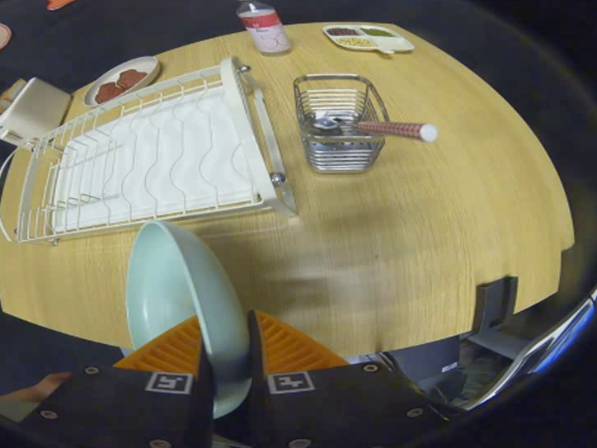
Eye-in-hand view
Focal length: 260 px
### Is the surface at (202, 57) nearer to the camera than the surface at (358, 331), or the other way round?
The surface at (358, 331), by the look of it.

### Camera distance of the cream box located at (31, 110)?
It's roughly 0.290 meters from the lens.

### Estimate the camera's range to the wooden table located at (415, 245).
It's about 0.281 meters away.

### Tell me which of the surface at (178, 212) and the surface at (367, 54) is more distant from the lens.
That's the surface at (367, 54).

